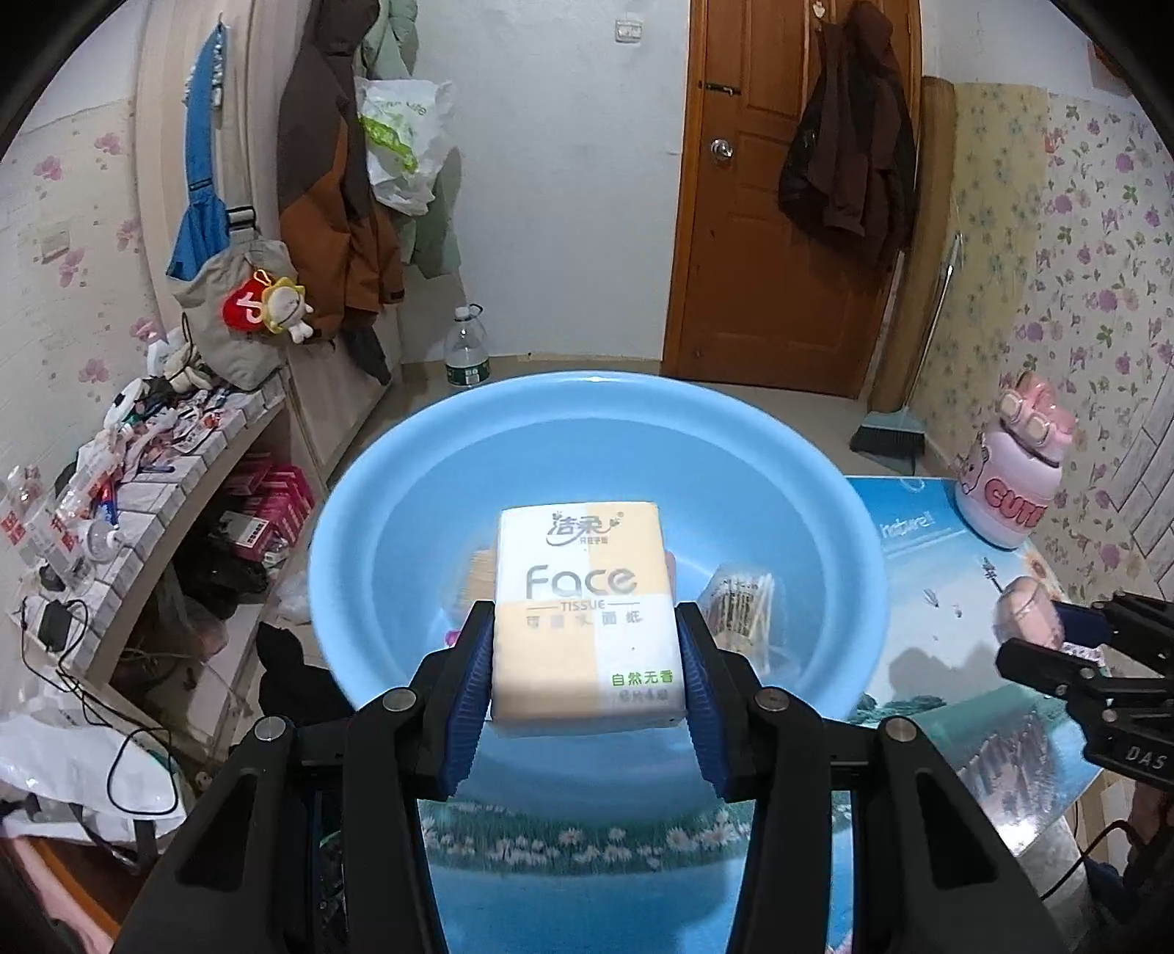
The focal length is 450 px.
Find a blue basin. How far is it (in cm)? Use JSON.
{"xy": [844, 514], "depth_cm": 19.2}
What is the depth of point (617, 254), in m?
1.361
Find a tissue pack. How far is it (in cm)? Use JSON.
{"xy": [588, 617], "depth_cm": 11.1}
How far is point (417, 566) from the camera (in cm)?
22.8
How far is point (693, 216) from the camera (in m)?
1.247
